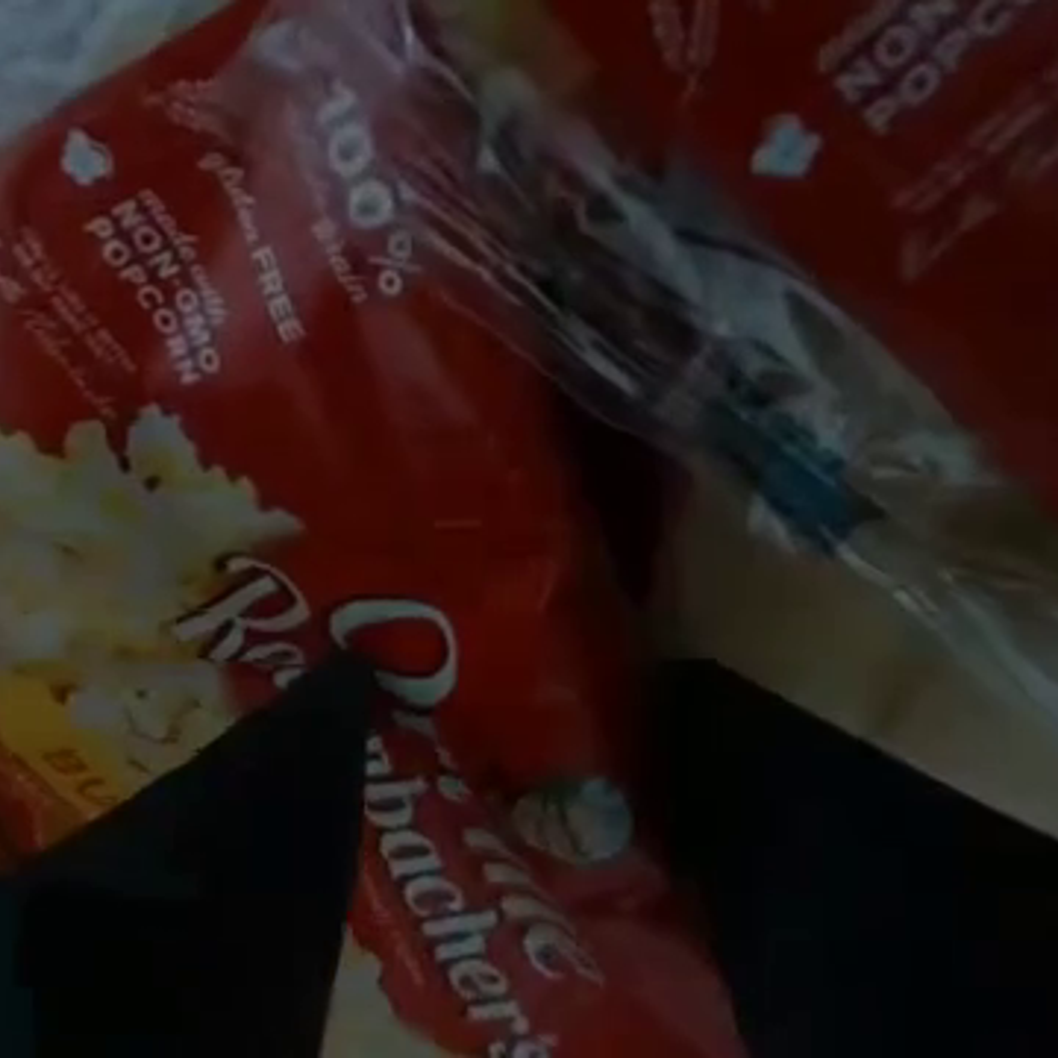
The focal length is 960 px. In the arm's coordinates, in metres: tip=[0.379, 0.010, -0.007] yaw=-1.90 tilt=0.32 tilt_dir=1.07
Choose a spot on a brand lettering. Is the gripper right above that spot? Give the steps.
Brand lettering: at (415, 844)
Where the gripper would land: (530, 704)
Error right in the picture ~ -0.012 m
Error up in the picture ~ -0.016 m
Picture right, in the arm's axes = (cos(yaw), sin(yaw)) = (cos(-1.90), sin(-1.90)) = (-0.323, -0.946)
Picture up, in the arm's axes = (-sin(yaw), cos(yaw)) = (0.946, -0.323)
Move = error right * picture right + error up * picture up = -0.012 * (-0.323, -0.946) + (-0.016) * (0.946, -0.323) = (-0.011, 0.017) m
New position = tip + move = (0.379, 0.010) + (-0.011, 0.017) = (0.368, 0.027) m
Distance to move = sqrt((-0.011)**2 + 0.017**2) = 0.02025 m
Lined up (within 0.02 m)? 0.02025 >= 0.02, so no
